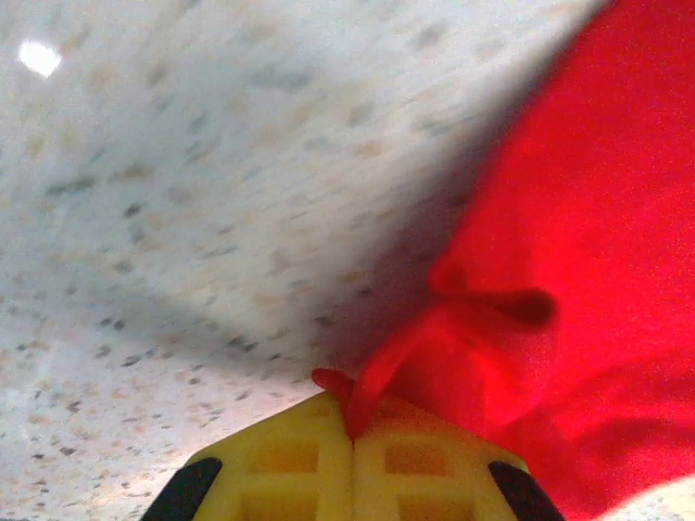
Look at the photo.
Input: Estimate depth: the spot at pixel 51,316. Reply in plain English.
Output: The spot at pixel 51,316 sits about 3.0 inches away.
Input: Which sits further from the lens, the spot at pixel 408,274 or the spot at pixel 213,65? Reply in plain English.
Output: The spot at pixel 408,274, by depth.
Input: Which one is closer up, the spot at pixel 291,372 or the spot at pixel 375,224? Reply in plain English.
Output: The spot at pixel 375,224 is nearer the lens.
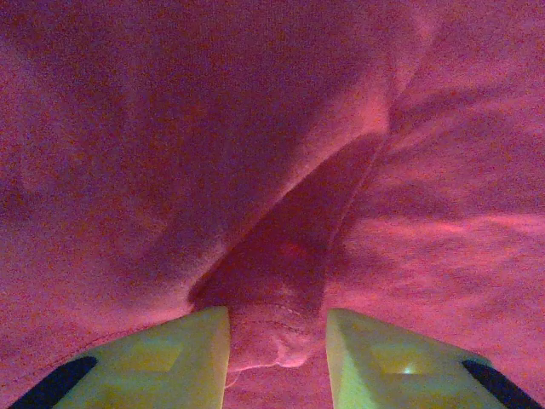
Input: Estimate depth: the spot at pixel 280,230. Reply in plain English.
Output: The spot at pixel 280,230 sits about 4.1 inches away.
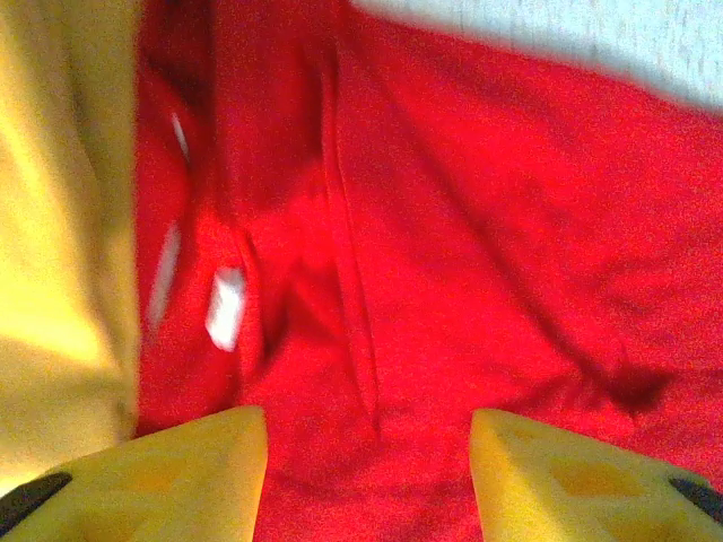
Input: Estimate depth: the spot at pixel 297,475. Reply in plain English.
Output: The spot at pixel 297,475 sits about 7.9 inches away.
